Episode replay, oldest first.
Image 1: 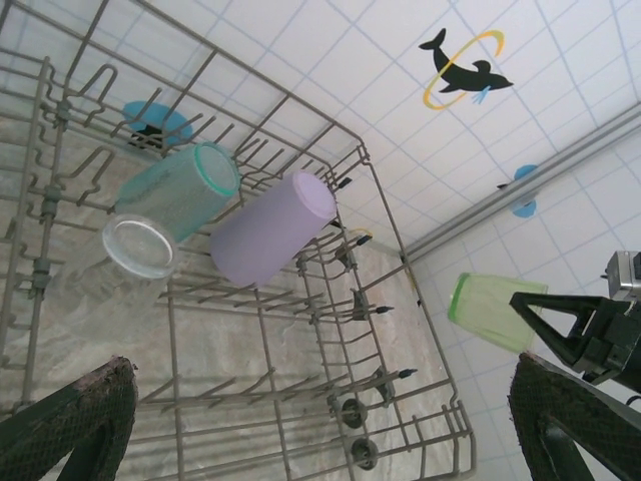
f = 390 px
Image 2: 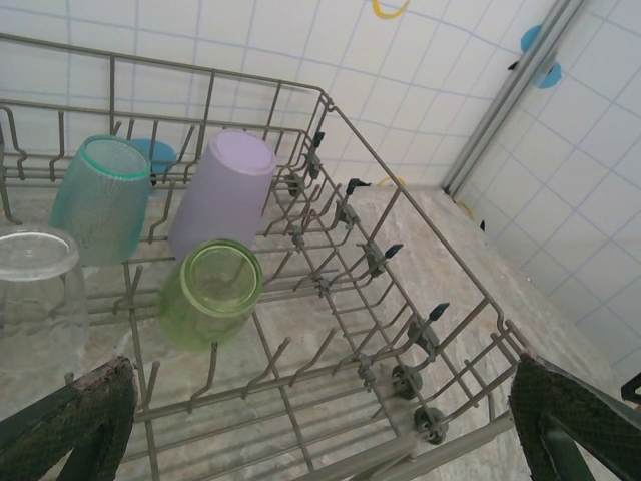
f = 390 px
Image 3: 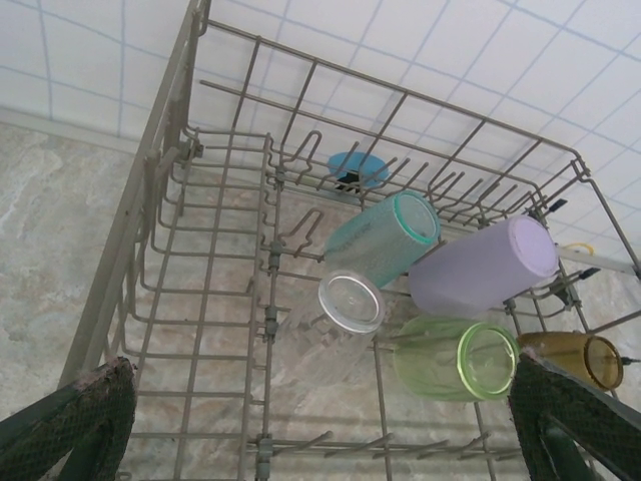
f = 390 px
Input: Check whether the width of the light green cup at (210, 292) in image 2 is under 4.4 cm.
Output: No.
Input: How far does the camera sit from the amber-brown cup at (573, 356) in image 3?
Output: Roughly 36.7 cm.
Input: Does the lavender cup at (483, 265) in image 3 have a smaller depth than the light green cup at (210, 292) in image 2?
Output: No.
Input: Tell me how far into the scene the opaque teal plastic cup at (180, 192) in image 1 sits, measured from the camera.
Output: Roughly 33.8 cm.
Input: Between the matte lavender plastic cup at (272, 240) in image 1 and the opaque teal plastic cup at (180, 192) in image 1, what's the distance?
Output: Roughly 10.1 cm.
